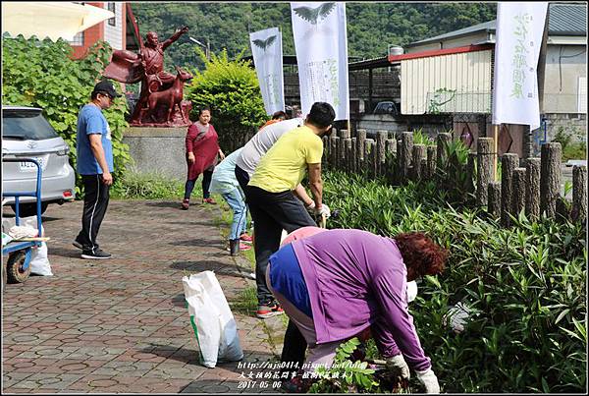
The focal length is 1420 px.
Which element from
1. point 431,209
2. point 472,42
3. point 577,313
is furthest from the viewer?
point 472,42

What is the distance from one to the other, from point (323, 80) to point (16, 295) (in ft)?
24.2

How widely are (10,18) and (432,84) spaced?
26.4m

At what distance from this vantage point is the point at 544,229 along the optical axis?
1006 centimetres

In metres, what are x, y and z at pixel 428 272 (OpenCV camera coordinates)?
(0.74, 0.41, 7.83)

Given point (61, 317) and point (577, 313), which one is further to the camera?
point (61, 317)

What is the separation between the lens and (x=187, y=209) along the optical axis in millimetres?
23940

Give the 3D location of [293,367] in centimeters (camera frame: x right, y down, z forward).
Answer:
(-1, 104, 866)

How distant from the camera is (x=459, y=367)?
358 inches

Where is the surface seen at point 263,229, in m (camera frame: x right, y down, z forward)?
(-0.25, 0.25, 11.41)

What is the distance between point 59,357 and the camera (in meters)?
9.45

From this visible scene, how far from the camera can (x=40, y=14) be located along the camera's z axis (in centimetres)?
2551

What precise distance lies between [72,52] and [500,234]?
18293 millimetres

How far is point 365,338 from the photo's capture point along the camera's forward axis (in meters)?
8.54

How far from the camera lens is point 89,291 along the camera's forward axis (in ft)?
42.4

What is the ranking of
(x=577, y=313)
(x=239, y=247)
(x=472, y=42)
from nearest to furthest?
1. (x=577, y=313)
2. (x=239, y=247)
3. (x=472, y=42)

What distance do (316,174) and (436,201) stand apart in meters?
2.43

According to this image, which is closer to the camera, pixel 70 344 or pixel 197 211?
pixel 70 344

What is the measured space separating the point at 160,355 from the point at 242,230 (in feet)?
25.0

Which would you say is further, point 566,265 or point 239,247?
point 239,247

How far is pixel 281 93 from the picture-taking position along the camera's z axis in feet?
76.0

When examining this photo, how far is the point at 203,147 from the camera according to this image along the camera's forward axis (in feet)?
80.3

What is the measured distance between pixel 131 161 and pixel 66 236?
373 inches
